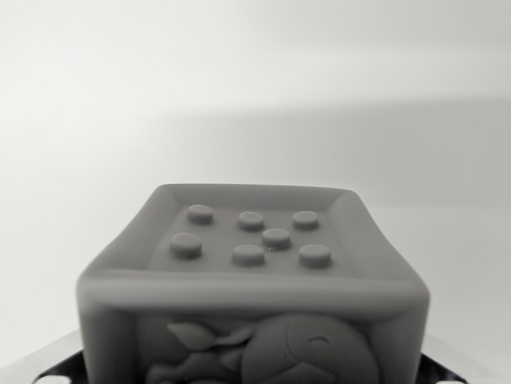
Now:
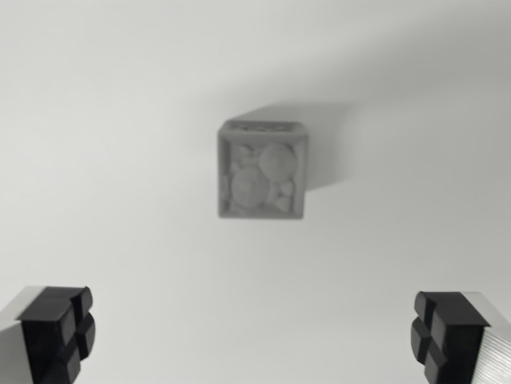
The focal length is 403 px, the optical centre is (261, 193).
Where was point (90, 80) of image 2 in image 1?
[106, 189]
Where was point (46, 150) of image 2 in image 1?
[29, 243]
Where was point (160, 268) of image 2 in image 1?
out of view
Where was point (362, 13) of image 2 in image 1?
[423, 215]
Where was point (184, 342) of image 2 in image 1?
out of view
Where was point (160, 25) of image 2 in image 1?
[205, 159]
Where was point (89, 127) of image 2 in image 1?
[87, 234]
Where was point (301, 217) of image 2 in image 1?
out of view
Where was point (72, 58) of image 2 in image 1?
[93, 161]
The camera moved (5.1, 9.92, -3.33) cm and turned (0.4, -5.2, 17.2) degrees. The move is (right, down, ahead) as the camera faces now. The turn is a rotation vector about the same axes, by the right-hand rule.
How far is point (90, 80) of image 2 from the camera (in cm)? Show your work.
Same point in image 1: (106, 189)
Lens distortion: small
Corrected for the turn = (106, 189) rotated by (-0.4, 5.2, -17.2) degrees = (152, 231)
Disparity in y = 231 − 80 = 151 px
Pixels from centre = 231 − 193 = 38 px
Depth = (focal length × move down − pixels from centre × move ahead) / disparity = (403 × 9.92 − 38 × (-3.33)) / 151 = (3997.76 − (-126.54)) / 151 = 4124.3 / 151 = 27.3 cm
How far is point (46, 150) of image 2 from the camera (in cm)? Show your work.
Same point in image 1: (29, 243)
Lens distortion: small
Corrected for the turn = (29, 243) rotated by (-0.4, 5.2, -17.2) degrees = (99, 302)
Disparity in y = 302 − 150 = 152 px
Pixels from centre = 302 − 193 = 109 px
Depth = (focal length × move down − pixels from centre × move ahead) / disparity = (403 × 9.92 − 109 × (-3.33)) / 152 = (3997.76 − (-362.97)) / 152 = 4360.73 / 152 = 28.7 cm
